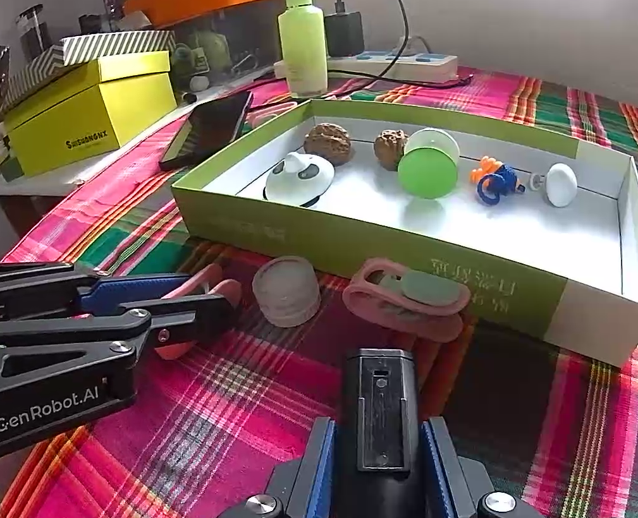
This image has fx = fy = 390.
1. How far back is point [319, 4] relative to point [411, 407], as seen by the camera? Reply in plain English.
The depth of point [319, 4] exceeds that of point [411, 407] by 50.8 cm.
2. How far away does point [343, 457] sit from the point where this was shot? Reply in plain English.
The distance from the camera to point [343, 457] is 9.8 cm.
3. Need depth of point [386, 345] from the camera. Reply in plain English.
The distance from the camera to point [386, 345] is 14.8 cm.
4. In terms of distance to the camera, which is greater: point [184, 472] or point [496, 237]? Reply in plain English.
Out of point [184, 472] and point [496, 237], the one further from the camera is point [496, 237].
